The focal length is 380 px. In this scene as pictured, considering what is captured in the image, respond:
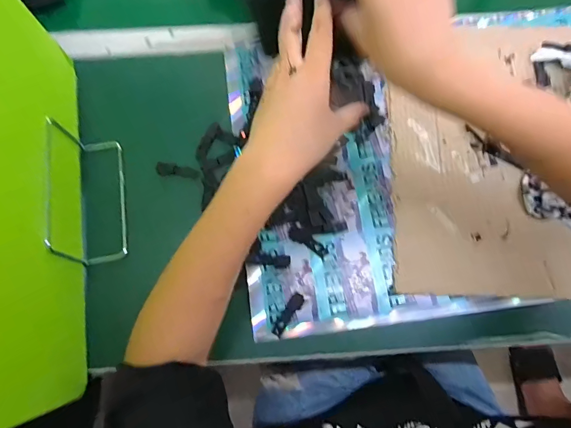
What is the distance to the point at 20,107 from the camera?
37.2 centimetres

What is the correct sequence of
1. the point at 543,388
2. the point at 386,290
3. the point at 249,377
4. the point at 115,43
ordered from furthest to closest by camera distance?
the point at 543,388
the point at 249,377
the point at 115,43
the point at 386,290

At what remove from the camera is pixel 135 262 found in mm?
444

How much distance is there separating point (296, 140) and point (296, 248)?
159 mm

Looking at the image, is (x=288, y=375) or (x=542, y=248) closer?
(x=542, y=248)

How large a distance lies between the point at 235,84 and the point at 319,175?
6.73 inches

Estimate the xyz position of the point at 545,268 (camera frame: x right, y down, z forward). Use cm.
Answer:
(29.6, 6.3, 42.9)

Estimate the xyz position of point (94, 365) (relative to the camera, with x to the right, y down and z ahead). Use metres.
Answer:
(-0.207, 0.164, 0.407)

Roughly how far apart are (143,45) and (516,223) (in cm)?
53.1

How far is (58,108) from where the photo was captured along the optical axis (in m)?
0.425

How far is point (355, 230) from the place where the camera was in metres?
0.446

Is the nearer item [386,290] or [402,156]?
[386,290]

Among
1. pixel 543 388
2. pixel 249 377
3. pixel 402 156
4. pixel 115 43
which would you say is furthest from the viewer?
pixel 543 388

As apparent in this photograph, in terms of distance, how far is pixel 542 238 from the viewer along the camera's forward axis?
437 millimetres

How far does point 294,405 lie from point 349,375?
0.273 feet

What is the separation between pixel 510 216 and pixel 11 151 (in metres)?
0.537

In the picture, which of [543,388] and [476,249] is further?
[543,388]

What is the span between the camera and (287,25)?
328 millimetres

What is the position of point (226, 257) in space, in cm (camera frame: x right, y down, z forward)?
(-5.1, 3.7, 32.3)

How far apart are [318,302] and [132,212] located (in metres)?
0.245

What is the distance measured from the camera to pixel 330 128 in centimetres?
32.2

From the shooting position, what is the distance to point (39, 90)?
398 millimetres

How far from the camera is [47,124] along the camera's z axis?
0.403m
